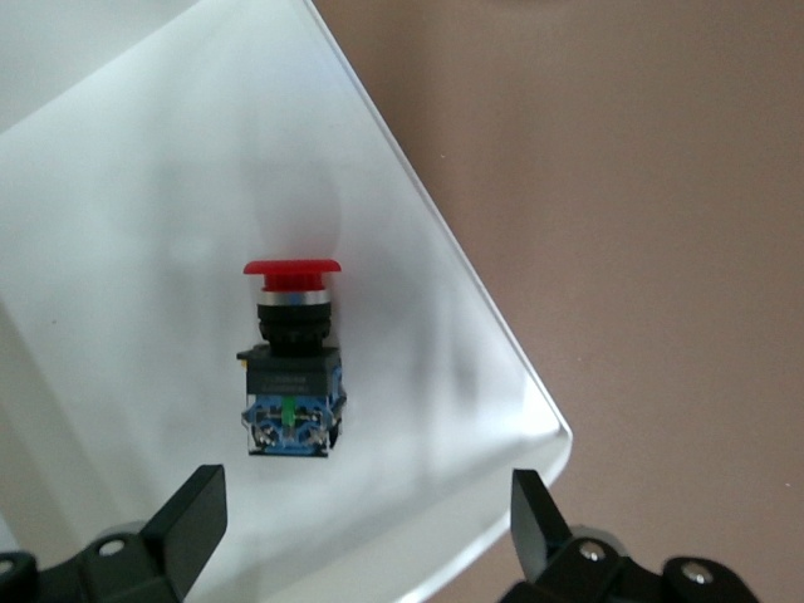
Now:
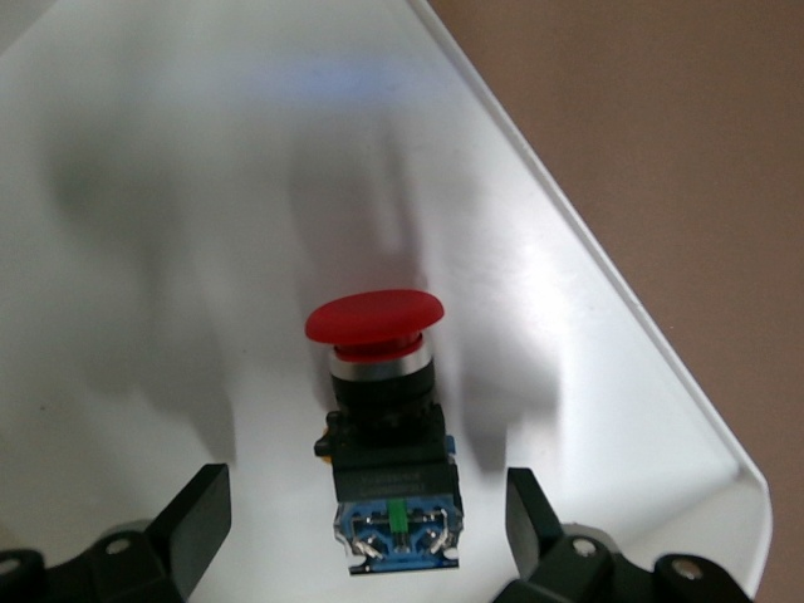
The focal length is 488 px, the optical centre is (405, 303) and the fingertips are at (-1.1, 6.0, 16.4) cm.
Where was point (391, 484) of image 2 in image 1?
[284, 384]
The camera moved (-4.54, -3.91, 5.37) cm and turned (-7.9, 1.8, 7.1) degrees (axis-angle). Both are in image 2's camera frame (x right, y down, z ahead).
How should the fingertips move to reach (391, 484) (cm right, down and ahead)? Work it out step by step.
Same point in image 1: (284, 384)
Lens distortion: small
Corrected for the turn = (284, 384) rotated by (7.9, -1.8, -7.1) degrees = (276, 332)
Disparity in y = 332 - 484 = -152 px
Pixels from centre = 332 - 303 = 29 px
Depth = (focal length * move down - pixels from centre * move ahead) / disparity = (488 * (-3.91) - 29 * 5.37) / (-152) = (-1908.08 - 155.73) / (-152) = -2063.81 / (-152) = 13.6 cm
Right of the camera = (x - centre x) * depth / focal length = (391 - 405) * 13.6 / 488 = -0.4 cm
Down from the camera = (y - centre y) * depth / focal length = (484 - 303) * 13.6 / 488 = 5.0 cm
Offset = (right, down, depth) - fingertips = (-0.4, 5.0, 13.6) - (-1.1, 6.0, 16.4) = (0.7, -1.0, -2.8) cm
Is that point where the fingertips would close? maybe
